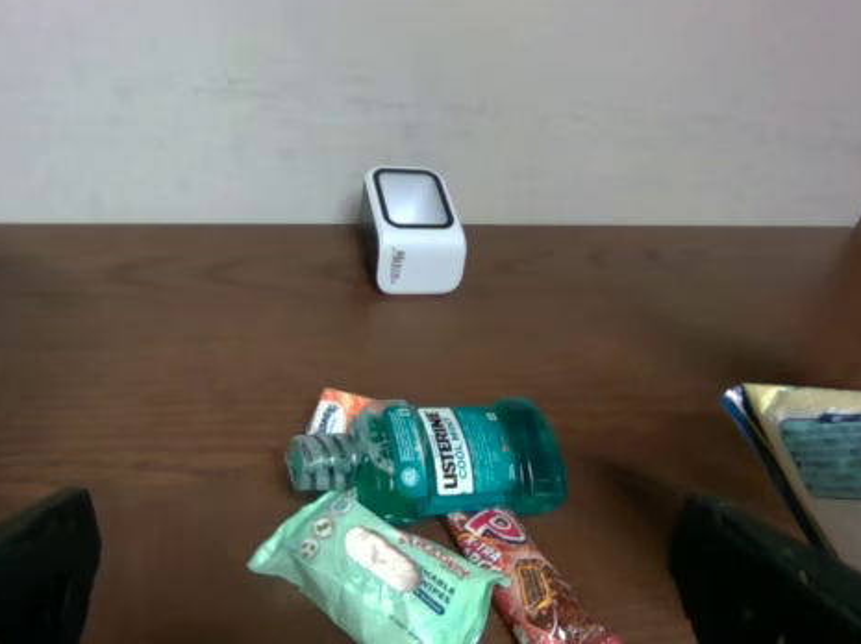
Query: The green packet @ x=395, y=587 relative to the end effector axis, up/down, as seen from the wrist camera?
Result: 19.2 cm down
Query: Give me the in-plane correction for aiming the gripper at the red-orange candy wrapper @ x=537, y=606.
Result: 8.7 cm to the right and 21.7 cm down
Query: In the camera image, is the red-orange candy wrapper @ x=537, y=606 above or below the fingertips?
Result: below
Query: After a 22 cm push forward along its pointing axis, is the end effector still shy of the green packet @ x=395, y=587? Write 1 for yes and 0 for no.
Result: 0
